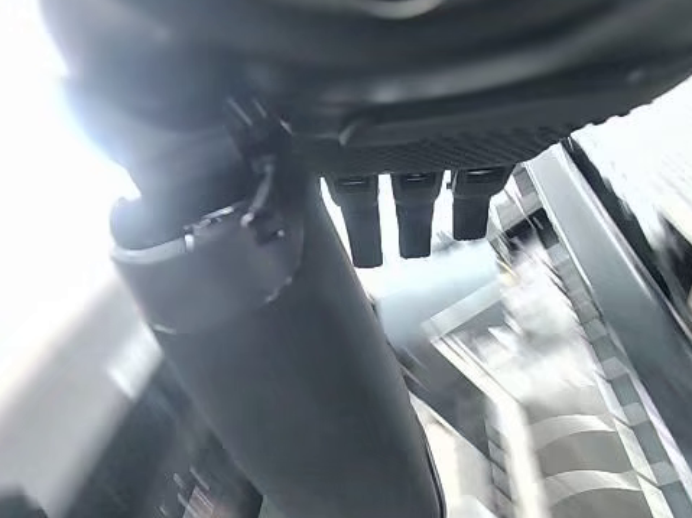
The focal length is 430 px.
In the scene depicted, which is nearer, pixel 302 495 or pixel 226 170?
pixel 226 170

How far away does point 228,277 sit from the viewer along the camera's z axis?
0.222 ft

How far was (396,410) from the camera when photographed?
97 millimetres

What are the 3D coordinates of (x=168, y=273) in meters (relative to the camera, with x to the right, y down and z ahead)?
(-0.027, 0.002, 0.066)

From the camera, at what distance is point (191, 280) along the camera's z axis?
67mm

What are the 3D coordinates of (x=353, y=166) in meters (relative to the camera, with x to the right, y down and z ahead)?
(0.001, -0.016, 0.077)

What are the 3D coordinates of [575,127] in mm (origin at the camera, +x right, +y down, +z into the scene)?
(32, -18, 61)

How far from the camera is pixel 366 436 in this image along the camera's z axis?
0.093 meters

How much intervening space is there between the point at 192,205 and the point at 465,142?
0.137ft

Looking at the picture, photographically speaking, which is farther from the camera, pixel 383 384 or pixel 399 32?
pixel 383 384

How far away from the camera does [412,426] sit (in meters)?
0.102

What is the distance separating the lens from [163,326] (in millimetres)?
70

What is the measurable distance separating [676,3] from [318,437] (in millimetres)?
87

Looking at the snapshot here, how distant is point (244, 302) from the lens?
2.74 inches

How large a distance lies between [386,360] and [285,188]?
0.157 ft

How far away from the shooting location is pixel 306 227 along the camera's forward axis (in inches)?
2.89

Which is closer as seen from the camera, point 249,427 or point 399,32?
point 399,32

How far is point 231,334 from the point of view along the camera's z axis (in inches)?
2.80

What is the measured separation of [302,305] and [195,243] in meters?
0.020

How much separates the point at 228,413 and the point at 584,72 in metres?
0.077
